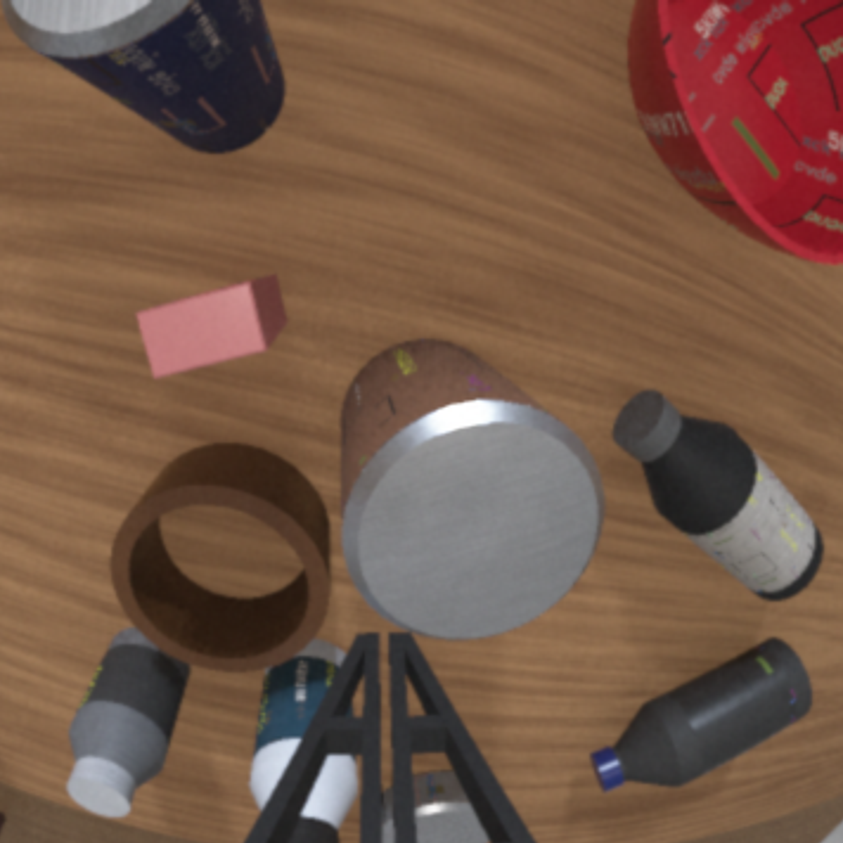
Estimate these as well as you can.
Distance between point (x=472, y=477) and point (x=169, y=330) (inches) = 4
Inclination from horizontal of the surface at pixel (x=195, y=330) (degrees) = 0
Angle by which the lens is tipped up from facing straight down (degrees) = 19
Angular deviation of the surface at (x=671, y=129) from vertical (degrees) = 11
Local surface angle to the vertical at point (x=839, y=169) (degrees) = 24
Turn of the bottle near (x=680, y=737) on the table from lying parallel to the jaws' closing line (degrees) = 18
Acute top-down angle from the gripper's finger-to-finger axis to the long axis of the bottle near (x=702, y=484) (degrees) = 36
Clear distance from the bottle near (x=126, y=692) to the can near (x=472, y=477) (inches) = 6
